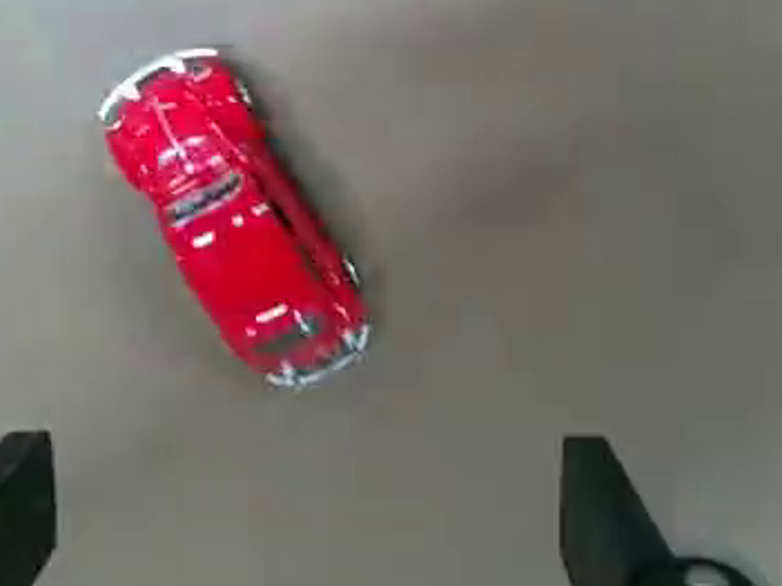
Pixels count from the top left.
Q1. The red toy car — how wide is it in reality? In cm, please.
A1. Approximately 4.2 centimeters

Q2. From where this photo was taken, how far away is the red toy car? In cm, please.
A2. Approximately 26.0 centimeters

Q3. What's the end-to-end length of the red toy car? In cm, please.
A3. Approximately 11.5 centimeters

